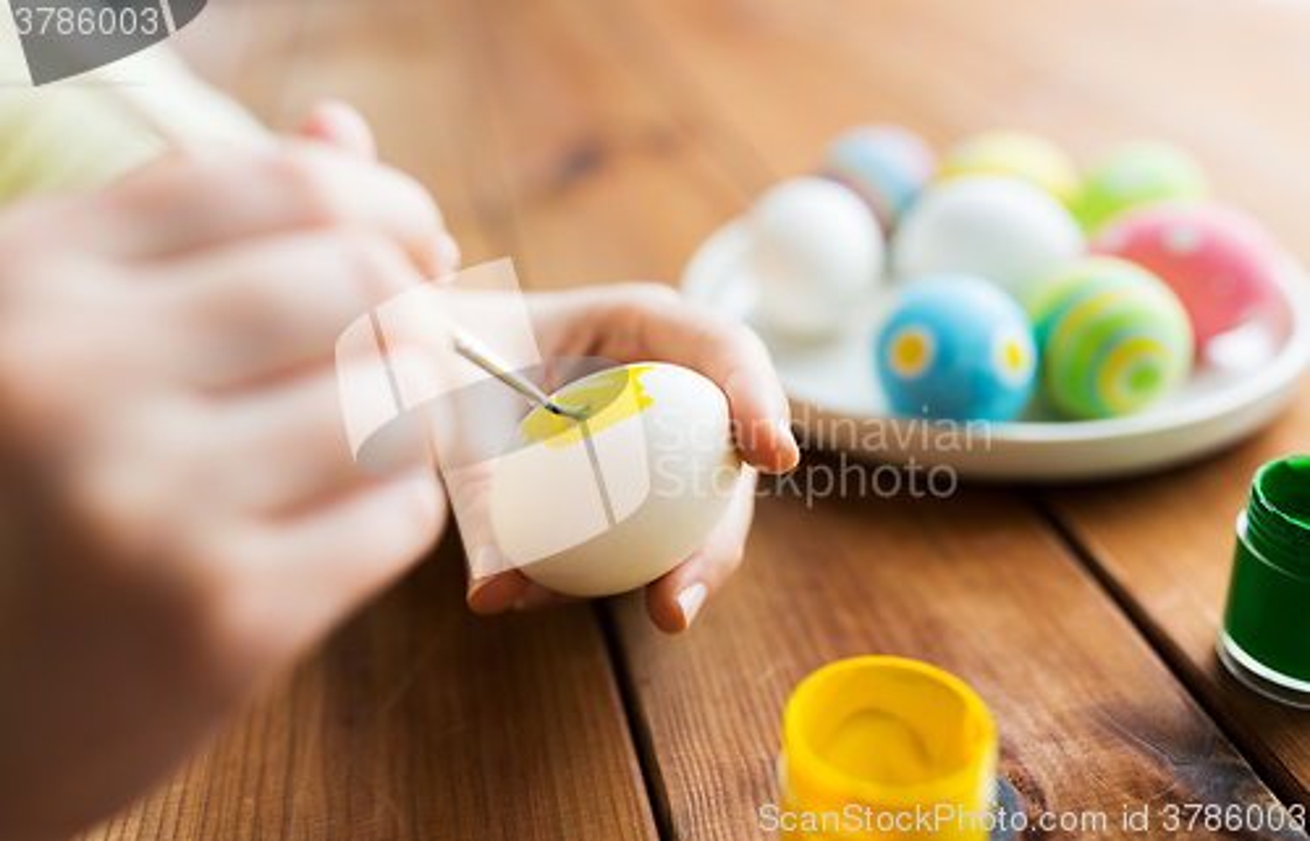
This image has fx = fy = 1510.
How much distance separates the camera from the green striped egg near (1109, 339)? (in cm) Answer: 38.3 cm
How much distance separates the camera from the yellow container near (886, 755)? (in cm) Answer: 27.5 cm
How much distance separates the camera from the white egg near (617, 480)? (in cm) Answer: 29.5 cm
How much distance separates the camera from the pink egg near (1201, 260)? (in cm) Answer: 41.2 cm
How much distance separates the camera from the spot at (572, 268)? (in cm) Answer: 50.0 cm
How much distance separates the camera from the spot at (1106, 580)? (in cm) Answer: 34.6 cm
